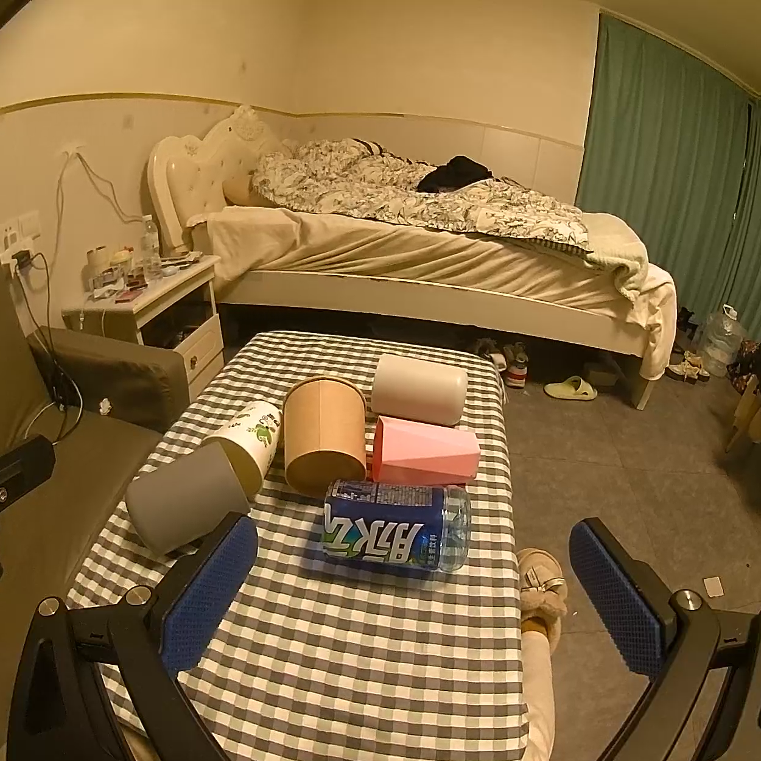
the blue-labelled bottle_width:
6.0 centimeters
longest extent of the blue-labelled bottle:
10.6 centimeters
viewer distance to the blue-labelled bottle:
25.8 centimeters
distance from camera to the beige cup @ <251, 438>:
31.4 centimeters
